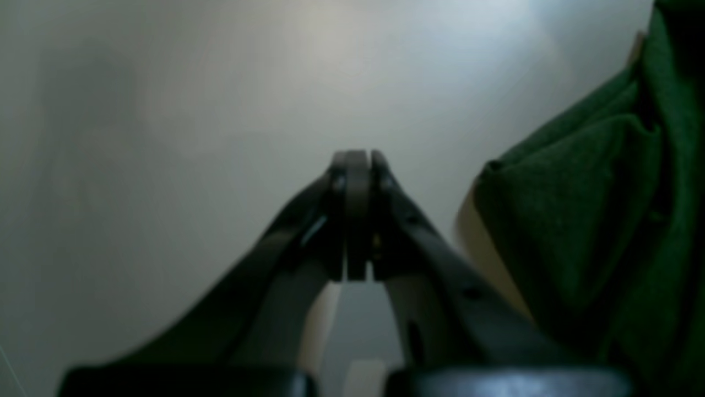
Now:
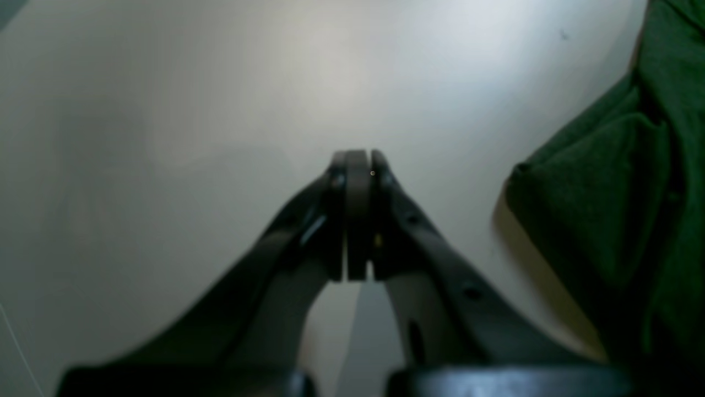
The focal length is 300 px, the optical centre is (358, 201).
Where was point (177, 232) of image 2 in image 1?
[136, 190]
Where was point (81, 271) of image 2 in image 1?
[29, 228]
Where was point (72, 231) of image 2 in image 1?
[19, 183]
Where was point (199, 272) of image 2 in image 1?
[161, 235]
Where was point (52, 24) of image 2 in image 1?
out of view
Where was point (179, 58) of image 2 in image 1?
out of view
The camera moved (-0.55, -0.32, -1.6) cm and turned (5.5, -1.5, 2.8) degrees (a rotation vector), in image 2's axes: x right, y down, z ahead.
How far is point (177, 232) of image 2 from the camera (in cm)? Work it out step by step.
Match in image 1: (136, 190)
Lens distortion: small
With the camera's turn undone = (136, 190) rotated by (-5.5, 1.5, -2.8) degrees = (148, 229)
Shift in x = 148 - 177 = -29 px
Pixels from centre = 148 - 358 = -210 px
Depth = (focal length * move right - pixels from centre * move ahead) / shift = (300 * (-0.55) - (-210) * (-1.6)) / (-29) = (-165 - 336) / (-29) = -501 / (-29) = 17.3 cm
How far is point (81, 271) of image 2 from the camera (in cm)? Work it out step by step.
Match in image 1: (29, 228)
Lens distortion: too large to triangulate
Depth ~ 16.7 cm
